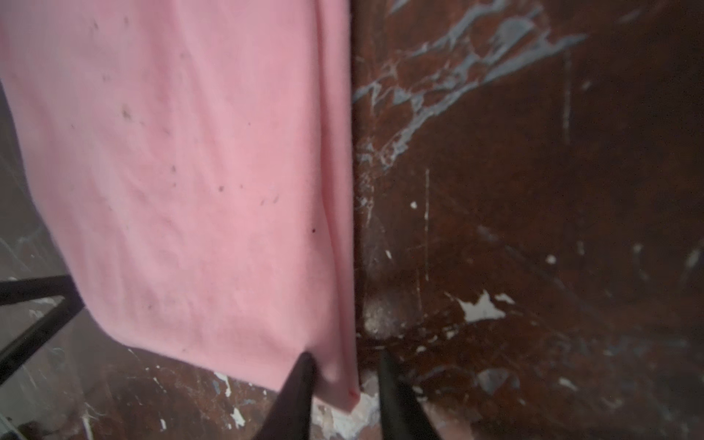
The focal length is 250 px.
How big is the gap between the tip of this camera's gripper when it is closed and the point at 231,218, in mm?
67

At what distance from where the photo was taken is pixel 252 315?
100 mm

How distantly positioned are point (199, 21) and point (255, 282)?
3.58 inches

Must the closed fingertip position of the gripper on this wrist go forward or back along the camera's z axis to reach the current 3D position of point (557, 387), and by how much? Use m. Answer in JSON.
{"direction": "back", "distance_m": 0.020}

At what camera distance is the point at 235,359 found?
0.347ft

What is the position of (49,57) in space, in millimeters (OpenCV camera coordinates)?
(-152, -80, 129)

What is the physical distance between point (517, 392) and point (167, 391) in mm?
204

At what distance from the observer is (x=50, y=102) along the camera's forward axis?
0.444 feet

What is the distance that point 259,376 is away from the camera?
0.340 ft

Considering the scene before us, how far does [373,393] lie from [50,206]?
0.208m

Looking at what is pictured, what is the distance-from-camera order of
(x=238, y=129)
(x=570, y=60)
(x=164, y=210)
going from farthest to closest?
(x=164, y=210)
(x=238, y=129)
(x=570, y=60)

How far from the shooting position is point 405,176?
0.270ft

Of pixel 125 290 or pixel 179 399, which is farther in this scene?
pixel 179 399

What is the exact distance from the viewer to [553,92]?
0.064 metres

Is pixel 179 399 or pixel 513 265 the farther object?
pixel 179 399

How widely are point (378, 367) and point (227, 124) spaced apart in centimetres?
10.3

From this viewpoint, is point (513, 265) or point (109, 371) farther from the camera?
point (109, 371)

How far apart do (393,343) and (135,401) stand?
21.9cm

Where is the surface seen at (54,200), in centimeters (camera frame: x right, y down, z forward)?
(-17.1, -1.2, 14.6)

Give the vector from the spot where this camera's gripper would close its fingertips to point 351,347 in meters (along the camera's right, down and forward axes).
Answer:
(0.004, -0.005, 0.002)

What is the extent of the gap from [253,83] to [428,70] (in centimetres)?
5.7

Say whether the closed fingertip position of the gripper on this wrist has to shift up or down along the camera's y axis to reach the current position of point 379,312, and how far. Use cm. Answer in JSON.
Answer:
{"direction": "up", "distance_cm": 1.8}

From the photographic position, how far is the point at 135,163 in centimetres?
11.3

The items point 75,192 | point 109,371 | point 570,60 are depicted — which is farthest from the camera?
point 109,371

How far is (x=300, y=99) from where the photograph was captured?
80 mm

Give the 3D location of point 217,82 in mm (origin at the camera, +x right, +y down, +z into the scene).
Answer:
(-45, -47, 89)

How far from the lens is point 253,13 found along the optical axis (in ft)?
0.266
